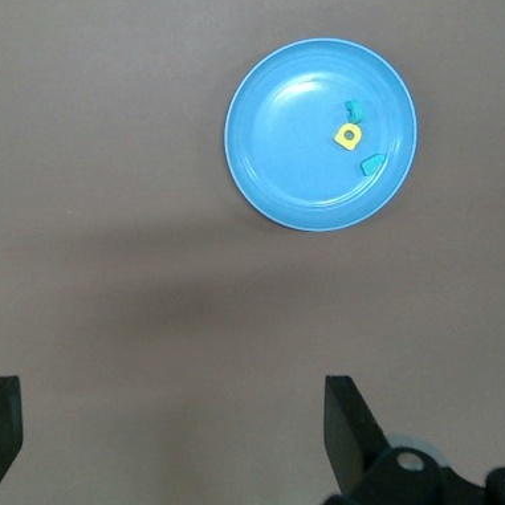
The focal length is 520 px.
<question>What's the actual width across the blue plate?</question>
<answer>195 mm</answer>
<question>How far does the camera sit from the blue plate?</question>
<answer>548 mm</answer>
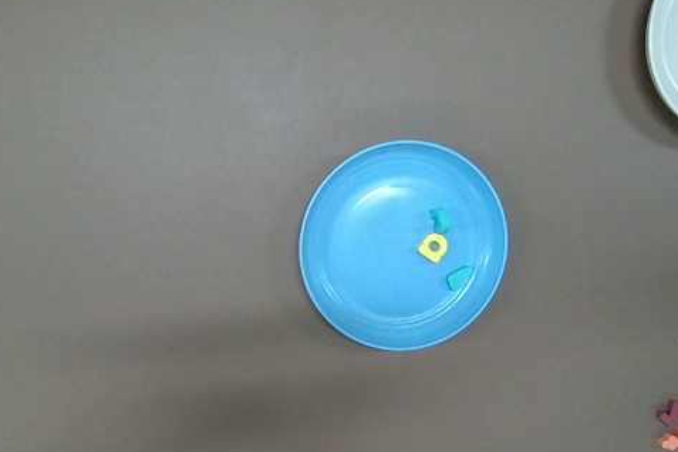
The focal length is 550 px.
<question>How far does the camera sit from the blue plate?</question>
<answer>542 mm</answer>
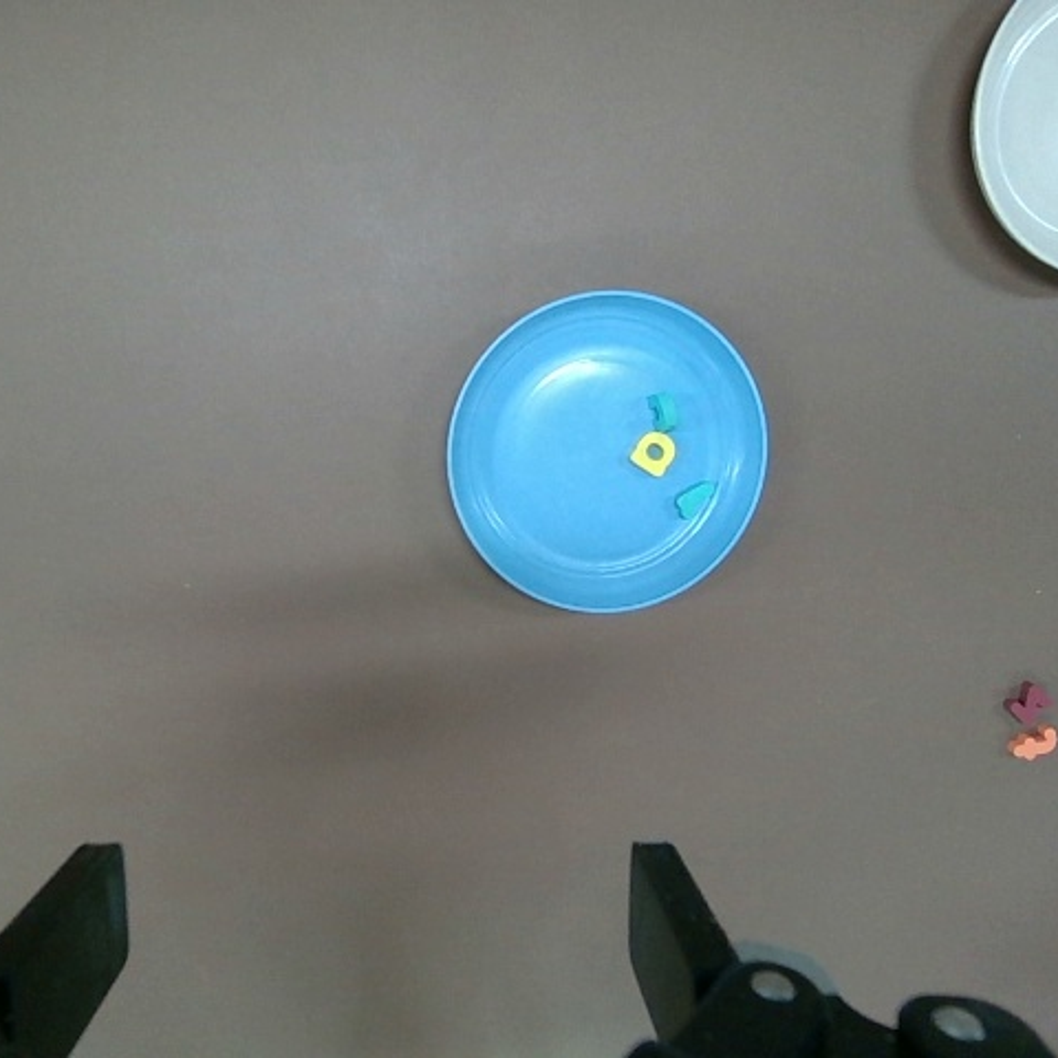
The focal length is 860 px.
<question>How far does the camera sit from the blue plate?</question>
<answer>545 mm</answer>
